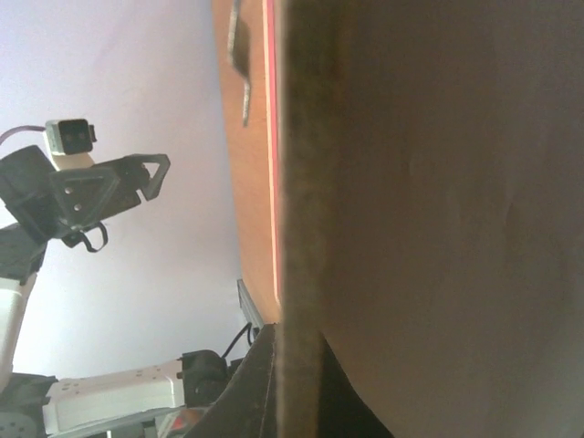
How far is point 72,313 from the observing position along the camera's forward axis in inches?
31.81

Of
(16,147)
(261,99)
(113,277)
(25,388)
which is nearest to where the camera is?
(261,99)

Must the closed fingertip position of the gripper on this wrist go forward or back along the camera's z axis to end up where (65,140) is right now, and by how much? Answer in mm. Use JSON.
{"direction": "forward", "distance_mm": 333}

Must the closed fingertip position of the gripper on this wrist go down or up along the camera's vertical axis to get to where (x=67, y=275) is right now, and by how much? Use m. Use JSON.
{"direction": "down", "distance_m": 0.096}

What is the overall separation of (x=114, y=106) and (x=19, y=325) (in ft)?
1.496

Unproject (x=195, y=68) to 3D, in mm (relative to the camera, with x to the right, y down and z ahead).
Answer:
(-204, -321, 777)

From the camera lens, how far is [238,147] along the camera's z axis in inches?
24.74

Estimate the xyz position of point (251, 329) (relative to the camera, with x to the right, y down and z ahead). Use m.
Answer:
(-0.079, 0.236, 0.747)

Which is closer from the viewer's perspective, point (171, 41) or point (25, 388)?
point (25, 388)

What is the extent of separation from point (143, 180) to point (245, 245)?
0.959ft

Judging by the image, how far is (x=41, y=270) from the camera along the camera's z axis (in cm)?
76.5

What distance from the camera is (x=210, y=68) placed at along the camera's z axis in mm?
785

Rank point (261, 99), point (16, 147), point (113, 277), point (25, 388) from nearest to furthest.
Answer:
point (261, 99), point (25, 388), point (16, 147), point (113, 277)

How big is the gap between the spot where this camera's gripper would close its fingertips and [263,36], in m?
0.359

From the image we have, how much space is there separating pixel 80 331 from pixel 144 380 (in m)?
0.366

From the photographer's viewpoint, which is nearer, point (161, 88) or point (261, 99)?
point (261, 99)

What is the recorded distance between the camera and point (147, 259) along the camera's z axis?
0.836 m

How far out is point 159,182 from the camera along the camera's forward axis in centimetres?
47.4

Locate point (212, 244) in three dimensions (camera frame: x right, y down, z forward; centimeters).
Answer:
(-18.7, 6.7, 87.3)

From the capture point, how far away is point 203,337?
0.928m

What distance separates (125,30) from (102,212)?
1.588 feet

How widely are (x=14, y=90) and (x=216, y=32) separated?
1.343 ft

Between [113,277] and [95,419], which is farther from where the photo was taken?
[113,277]

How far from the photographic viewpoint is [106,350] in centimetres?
85.5

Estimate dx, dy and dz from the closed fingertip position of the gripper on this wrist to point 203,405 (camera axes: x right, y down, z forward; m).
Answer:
(-0.139, 0.274, 0.483)

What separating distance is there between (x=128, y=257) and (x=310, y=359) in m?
0.842

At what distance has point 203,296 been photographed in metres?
0.900
